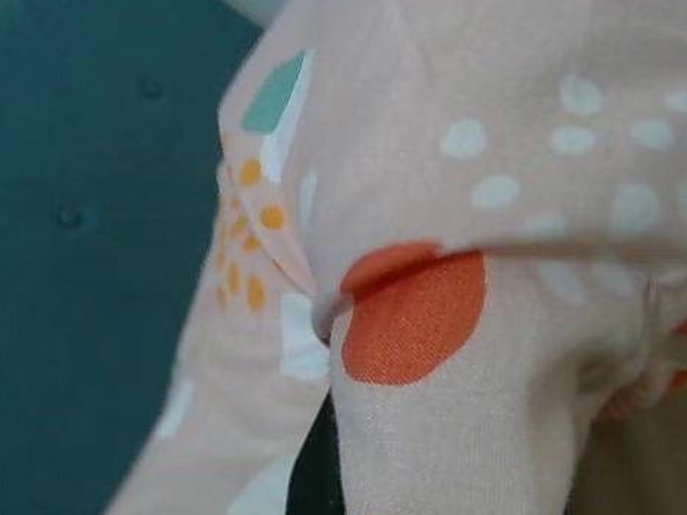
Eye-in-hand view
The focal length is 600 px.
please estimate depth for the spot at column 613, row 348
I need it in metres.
I'd estimate 0.06 metres.
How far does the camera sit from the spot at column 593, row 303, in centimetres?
6 centimetres.
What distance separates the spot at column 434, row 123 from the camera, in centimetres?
7 centimetres from the camera.
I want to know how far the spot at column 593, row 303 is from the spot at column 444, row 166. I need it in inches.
1 inch or so.
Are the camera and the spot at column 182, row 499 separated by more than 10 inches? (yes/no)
No.
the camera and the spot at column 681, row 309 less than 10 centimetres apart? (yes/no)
Yes.
